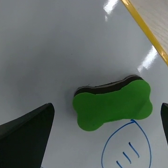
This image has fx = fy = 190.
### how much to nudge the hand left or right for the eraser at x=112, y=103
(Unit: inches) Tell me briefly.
Best guess: 0.2 inches to the right.

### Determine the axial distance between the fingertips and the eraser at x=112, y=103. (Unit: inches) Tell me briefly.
Approximately 0.6 inches.

